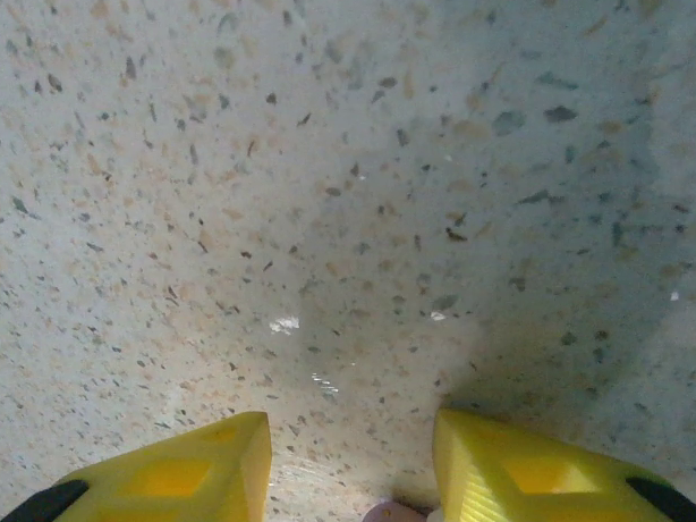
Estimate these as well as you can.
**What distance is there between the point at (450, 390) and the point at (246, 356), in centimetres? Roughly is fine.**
The 3D distance between the point at (450, 390) and the point at (246, 356) comes to 5 centimetres.

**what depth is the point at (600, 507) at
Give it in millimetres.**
The depth of the point at (600, 507) is 56 millimetres.

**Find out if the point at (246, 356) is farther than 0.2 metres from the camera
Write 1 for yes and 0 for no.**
0

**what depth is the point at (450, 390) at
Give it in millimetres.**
The camera is separated from the point at (450, 390) by 85 millimetres.

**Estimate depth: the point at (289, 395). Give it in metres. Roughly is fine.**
The depth of the point at (289, 395) is 0.10 metres.

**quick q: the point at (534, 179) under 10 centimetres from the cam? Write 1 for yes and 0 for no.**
1

